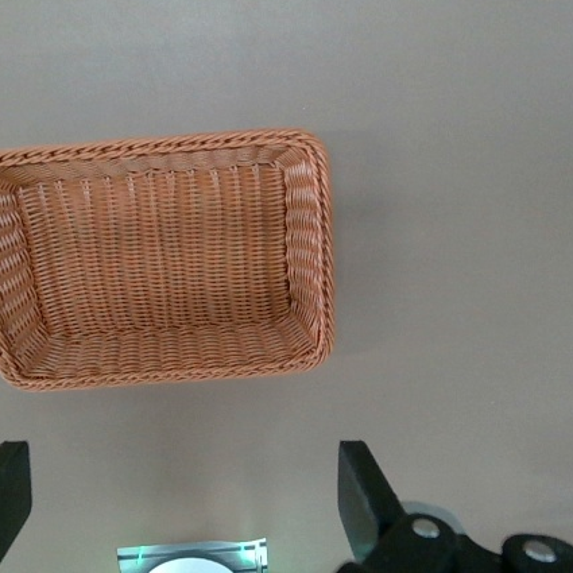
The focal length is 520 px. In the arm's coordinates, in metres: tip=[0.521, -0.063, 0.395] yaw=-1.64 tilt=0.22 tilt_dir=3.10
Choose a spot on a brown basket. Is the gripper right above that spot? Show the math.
Brown basket: pixel (135, 262)
Going straight down, the gripper lands at: (205, 199)
Error right in the image ≈ -0.076 m
Error up in the image ≈ -0.065 m
Image right, in the arm's axes = (cos(yaw), sin(yaw)) = (cos(-1.64), sin(-1.64)) = (-0.069, -0.998)
Image up, in the arm's axes = (-sin(yaw), cos(yaw)) = (0.998, -0.069)
Move = error right * image right + error up * image up = -0.076 * (-0.069, -0.998) + (-0.065) * (0.998, -0.069) = (-0.060, 0.080) m
Goal = tip + move = (0.521, -0.063) + (-0.060, 0.080) = (0.461, 0.017) m
Distance to move = sqrt((-0.060)^2 + 0.080^2) = 0.100 m
Lined up (within 0.02 m)? 0.100 >= 0.02, so no
